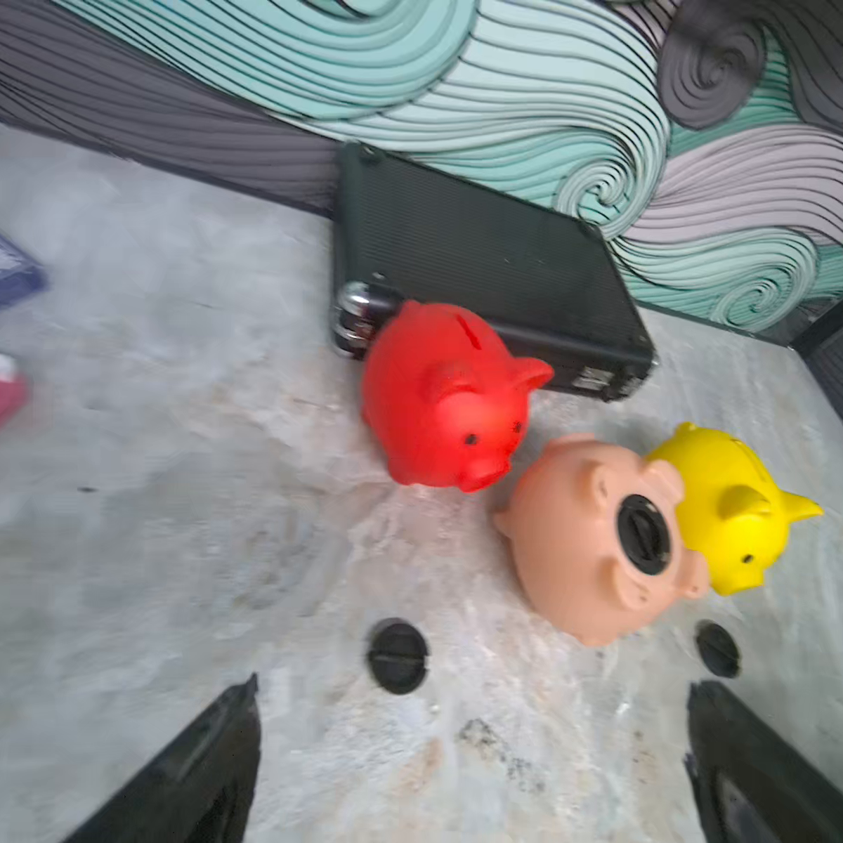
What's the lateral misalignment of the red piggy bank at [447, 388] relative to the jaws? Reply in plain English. Taken left-right from the claw, the red piggy bank at [447, 388] is located 14 mm left.
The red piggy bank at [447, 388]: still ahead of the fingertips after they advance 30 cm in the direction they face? No
